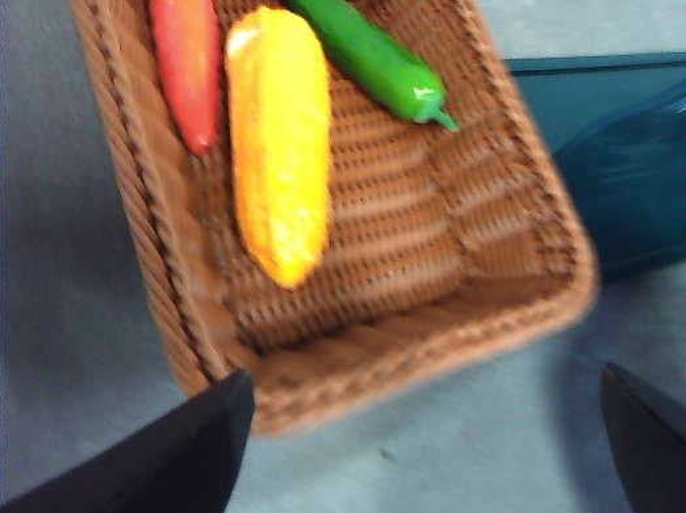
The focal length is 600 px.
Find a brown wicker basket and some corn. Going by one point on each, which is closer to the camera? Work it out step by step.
Brown wicker basket: pixel (459, 255), depth ~ 33.2 cm
Corn: pixel (277, 74), depth ~ 27.2 cm
Comparison: 27.2 < 33.2
Answer: corn
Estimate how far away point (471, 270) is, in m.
0.33
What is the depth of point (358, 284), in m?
0.30
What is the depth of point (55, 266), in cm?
26.2
